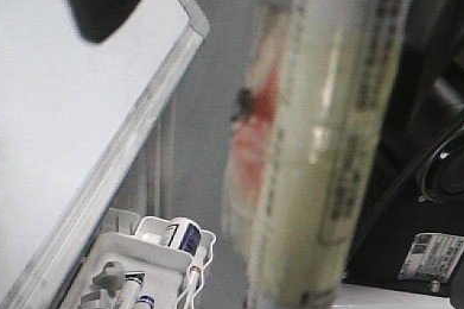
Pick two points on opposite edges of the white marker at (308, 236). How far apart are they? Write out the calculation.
True size ~ 1.4 cm
Edge pixels: (252, 224), (350, 246)
Size in pixels = sqrt((350 - 252)**2 + (246 - 224)**2) = 100 px
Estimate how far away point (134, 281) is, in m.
0.493
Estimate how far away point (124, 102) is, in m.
0.391
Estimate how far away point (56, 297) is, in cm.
28.8
